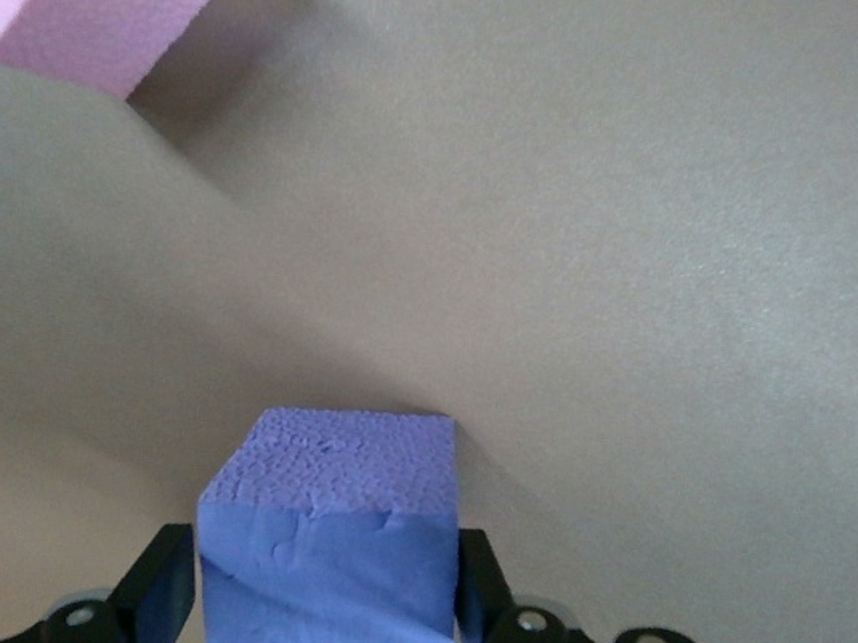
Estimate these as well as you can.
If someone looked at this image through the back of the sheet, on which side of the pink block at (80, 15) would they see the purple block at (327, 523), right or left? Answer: left
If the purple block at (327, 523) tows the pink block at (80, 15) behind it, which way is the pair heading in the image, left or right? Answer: right
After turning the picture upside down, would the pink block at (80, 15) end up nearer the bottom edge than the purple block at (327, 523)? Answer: yes
